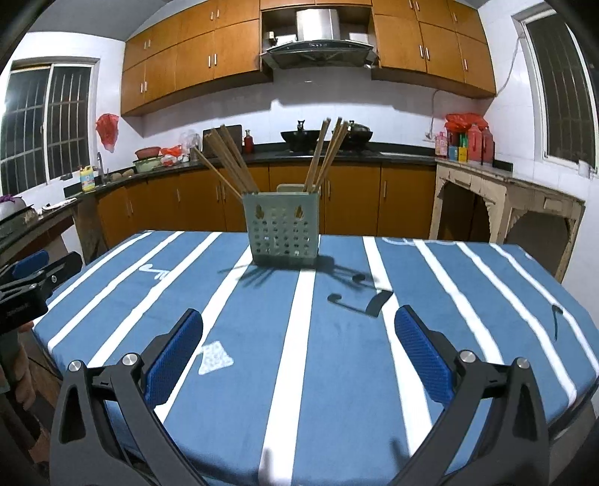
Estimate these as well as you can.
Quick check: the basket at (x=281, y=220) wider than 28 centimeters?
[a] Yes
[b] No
b
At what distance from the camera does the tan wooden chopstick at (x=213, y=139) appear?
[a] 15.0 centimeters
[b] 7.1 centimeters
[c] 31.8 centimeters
c
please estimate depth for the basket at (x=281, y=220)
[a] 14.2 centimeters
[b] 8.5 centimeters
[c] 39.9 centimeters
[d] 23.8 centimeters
c
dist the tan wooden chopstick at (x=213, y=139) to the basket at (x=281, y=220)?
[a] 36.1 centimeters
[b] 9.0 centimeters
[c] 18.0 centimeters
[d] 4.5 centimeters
c
